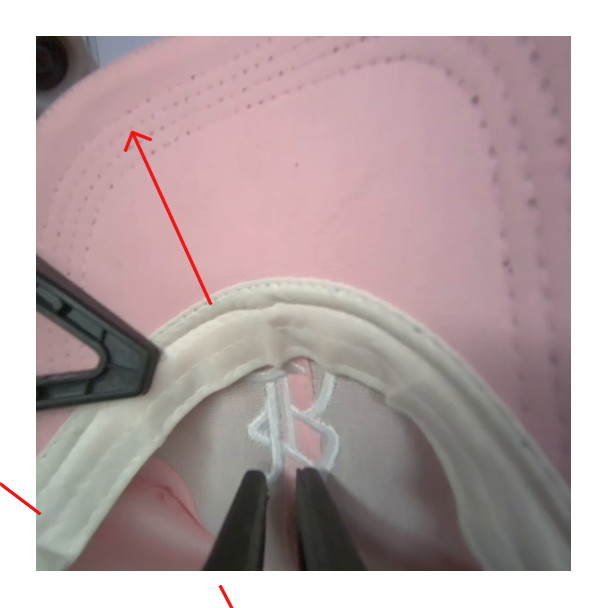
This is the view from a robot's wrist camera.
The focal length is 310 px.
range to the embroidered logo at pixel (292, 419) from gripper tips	0.9 inches
